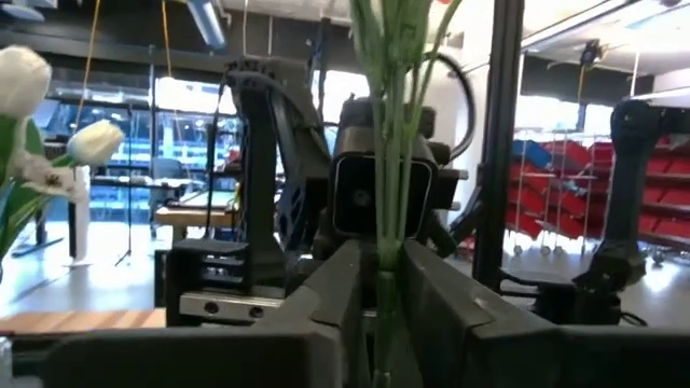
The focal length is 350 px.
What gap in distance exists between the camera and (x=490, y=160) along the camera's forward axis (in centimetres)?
52.5

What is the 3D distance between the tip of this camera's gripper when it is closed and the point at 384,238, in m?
0.007

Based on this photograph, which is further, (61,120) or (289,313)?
(61,120)

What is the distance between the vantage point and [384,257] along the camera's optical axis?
0.10 meters

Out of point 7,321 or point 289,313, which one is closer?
point 289,313

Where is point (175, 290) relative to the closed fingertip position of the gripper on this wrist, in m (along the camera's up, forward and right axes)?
(-0.023, 0.047, -0.088)

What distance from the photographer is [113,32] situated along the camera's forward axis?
376.0cm

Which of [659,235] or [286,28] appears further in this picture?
[286,28]

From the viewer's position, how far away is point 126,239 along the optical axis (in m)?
3.46

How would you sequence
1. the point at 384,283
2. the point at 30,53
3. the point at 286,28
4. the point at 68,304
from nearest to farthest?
the point at 384,283
the point at 30,53
the point at 68,304
the point at 286,28

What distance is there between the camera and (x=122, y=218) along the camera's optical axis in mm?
3473

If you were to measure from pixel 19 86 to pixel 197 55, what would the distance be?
4.34m

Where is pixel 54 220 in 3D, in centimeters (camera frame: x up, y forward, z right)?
(-23.2, 349.6, -298.0)

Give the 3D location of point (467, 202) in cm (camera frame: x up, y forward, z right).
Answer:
(-0.7, 55.3, 18.8)

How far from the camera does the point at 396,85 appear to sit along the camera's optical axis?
0.333ft

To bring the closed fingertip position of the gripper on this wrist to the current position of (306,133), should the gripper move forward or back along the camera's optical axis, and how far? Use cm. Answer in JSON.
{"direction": "forward", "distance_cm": 23.3}

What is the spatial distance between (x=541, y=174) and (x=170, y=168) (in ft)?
13.61

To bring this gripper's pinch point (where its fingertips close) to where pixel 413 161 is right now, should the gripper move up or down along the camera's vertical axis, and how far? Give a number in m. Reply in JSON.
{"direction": "up", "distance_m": 0.036}

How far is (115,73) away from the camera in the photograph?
380.2 centimetres

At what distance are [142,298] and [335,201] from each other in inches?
113.61

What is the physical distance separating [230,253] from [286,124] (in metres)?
0.21

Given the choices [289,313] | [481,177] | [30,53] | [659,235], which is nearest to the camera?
[289,313]

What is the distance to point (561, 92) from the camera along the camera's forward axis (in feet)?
15.74

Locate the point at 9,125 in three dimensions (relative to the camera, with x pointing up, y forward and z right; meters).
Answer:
(0.050, 0.240, -0.236)

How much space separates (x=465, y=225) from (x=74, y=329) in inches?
23.97

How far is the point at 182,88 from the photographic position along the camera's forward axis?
3.90 metres

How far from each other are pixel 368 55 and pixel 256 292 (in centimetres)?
11.9
